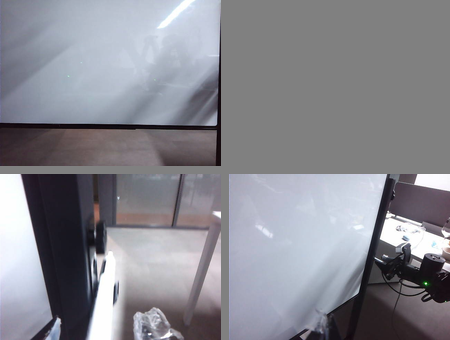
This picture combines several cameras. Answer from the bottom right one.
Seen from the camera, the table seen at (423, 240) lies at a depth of 120.9 centimeters.
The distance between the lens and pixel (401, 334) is 136.0 centimeters.
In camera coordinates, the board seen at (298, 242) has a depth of 35.5 centimeters.
